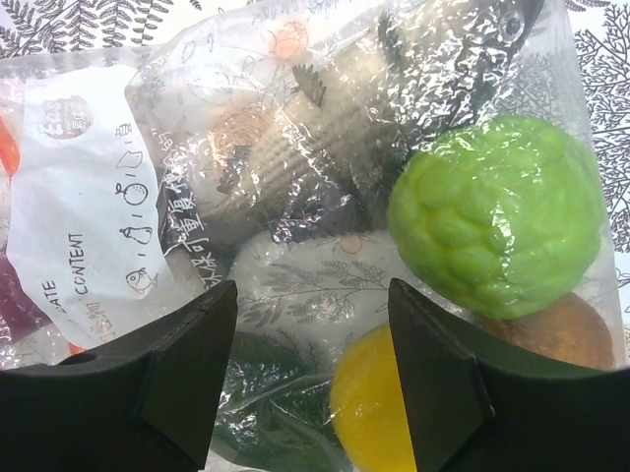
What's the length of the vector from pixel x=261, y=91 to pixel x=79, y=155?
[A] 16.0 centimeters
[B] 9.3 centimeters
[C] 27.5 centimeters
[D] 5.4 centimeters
[B]
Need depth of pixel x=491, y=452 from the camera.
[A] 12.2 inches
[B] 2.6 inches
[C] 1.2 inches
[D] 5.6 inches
[B]
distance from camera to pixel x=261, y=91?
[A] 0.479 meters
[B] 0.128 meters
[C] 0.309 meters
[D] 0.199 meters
[D]
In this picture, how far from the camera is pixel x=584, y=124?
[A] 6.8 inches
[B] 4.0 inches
[A]
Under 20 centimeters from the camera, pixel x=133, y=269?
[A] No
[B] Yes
[B]
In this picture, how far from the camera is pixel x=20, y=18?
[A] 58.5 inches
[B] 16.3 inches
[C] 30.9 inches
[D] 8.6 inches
[D]
